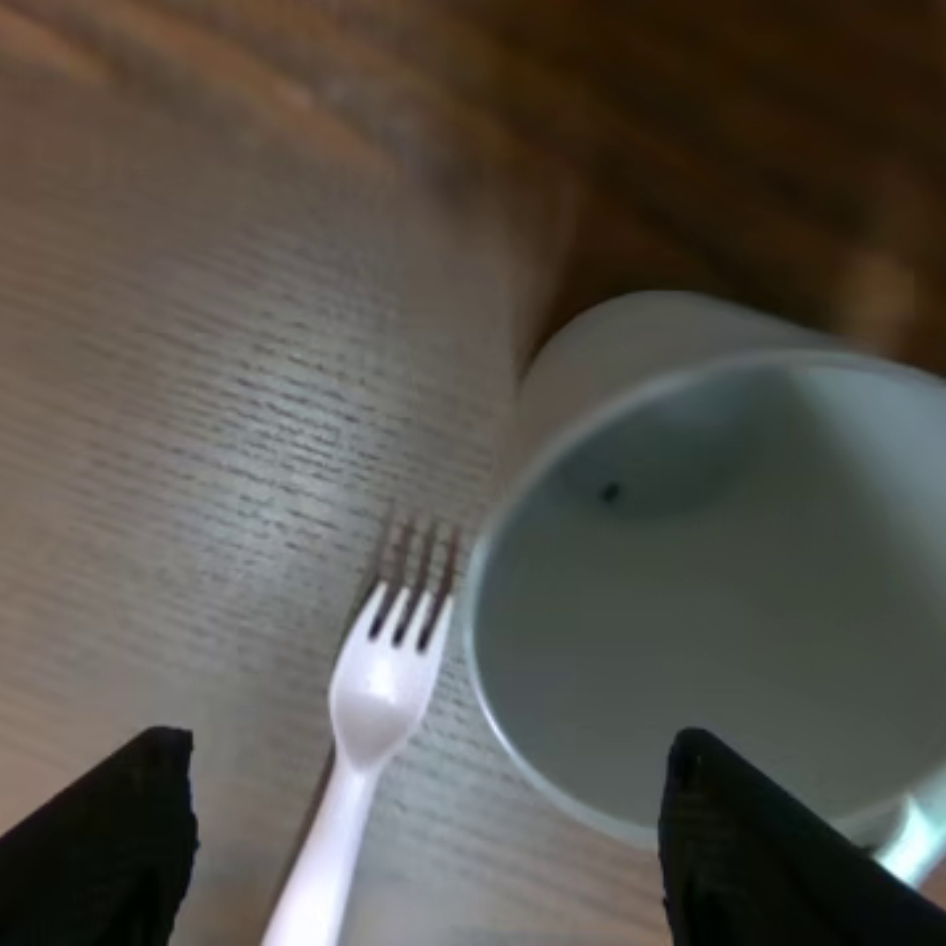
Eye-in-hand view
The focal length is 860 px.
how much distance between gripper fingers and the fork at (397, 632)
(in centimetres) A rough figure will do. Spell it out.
Twelve centimetres.
